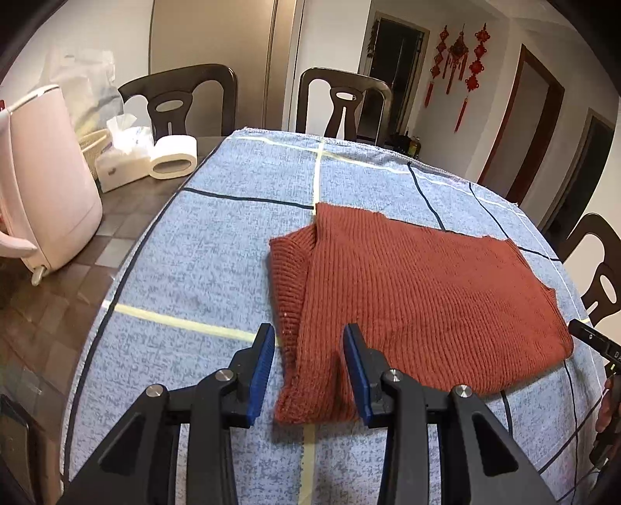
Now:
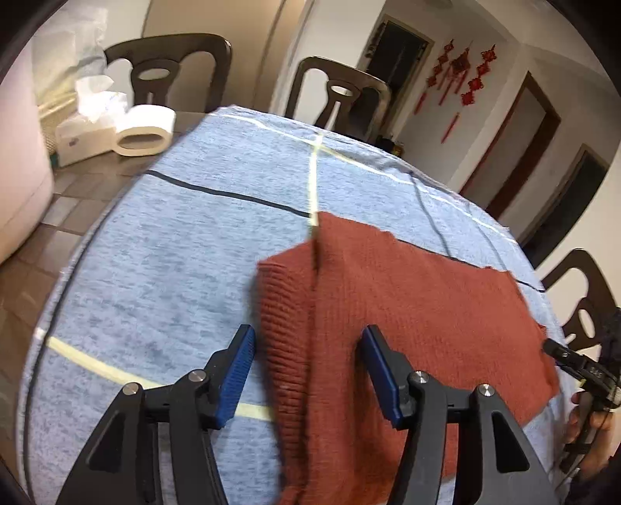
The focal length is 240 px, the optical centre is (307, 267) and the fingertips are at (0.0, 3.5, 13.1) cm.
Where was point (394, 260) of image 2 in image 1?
[384, 234]
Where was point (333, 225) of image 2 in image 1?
[327, 211]
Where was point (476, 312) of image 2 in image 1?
[470, 274]
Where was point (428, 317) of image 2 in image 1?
[416, 278]
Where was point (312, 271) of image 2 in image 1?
[310, 243]
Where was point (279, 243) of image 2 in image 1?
[287, 229]
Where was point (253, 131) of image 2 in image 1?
[264, 147]
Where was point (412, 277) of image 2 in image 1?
[401, 247]
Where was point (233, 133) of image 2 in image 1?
[247, 151]
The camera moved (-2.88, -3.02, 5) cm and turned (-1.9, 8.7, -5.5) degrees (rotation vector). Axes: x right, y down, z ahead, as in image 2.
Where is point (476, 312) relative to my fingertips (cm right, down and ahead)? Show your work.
Same point in image 1: (470, 274)
Lens distortion: too large to triangulate
Depth by eye ≈ 17.4 cm
Right of the camera ≈ 15.2 cm
Down from the camera ≈ 4.1 cm
From the fingertips = (right, down, depth) - fingertips = (15.2, 4.1, 17.4) - (0.0, 3.5, 13.1) = (15.2, 0.6, 4.3) cm
Between the fingers? no
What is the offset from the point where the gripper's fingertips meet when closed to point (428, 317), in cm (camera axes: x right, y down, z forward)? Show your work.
Same point in image 1: (416, 278)
Lens distortion: too large to triangulate
Depth by eye ≈ 14.9 cm
Right of the camera ≈ 8.4 cm
Down from the camera ≈ 3.5 cm
From the fingertips = (right, down, depth) - fingertips = (8.4, 3.5, 14.9) - (0.0, 3.5, 13.1) = (8.4, 0.0, 1.8) cm
Between the fingers? no
